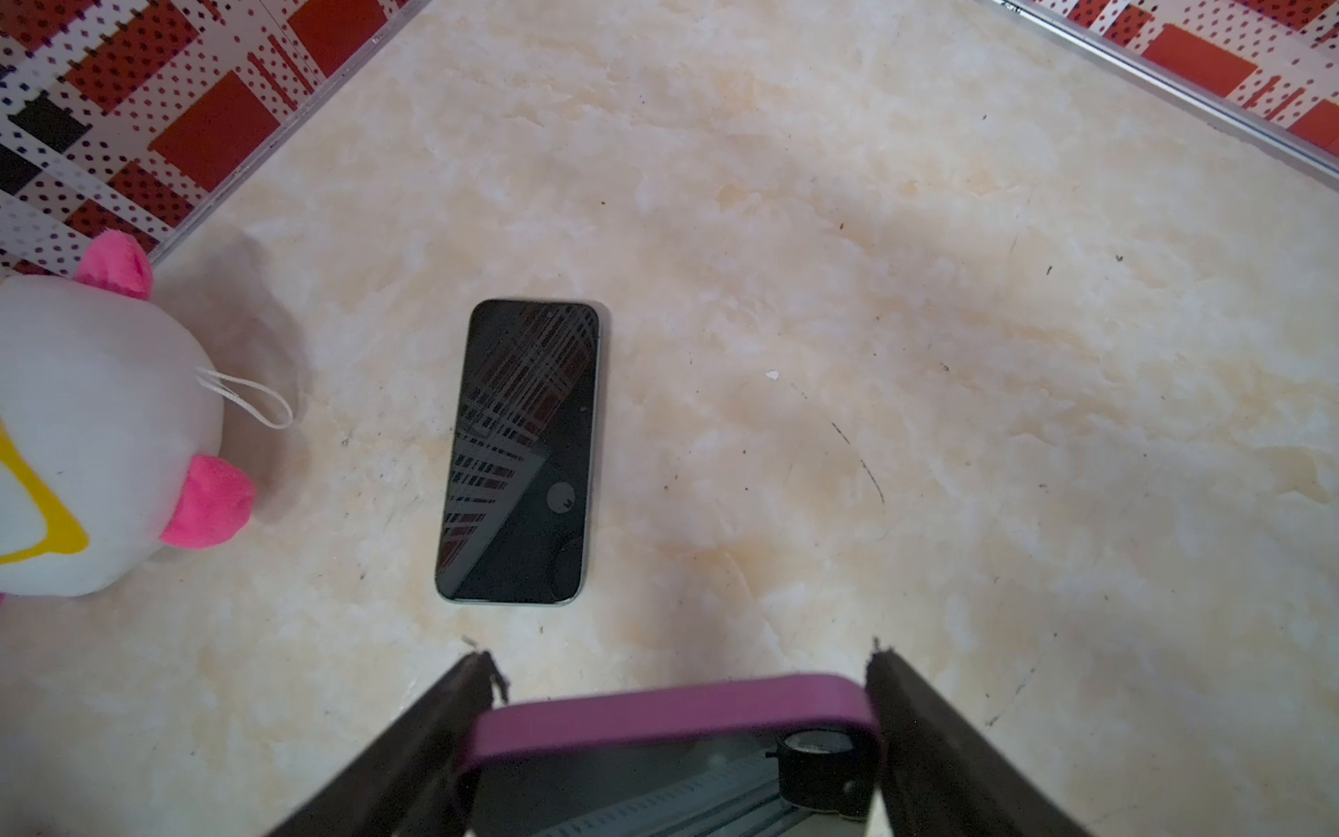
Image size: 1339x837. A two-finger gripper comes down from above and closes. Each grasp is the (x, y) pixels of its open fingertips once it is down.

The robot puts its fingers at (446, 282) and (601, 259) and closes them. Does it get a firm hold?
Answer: No

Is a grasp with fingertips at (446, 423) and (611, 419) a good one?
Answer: Yes

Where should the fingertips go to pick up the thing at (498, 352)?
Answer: [[441, 442], [612, 446]]

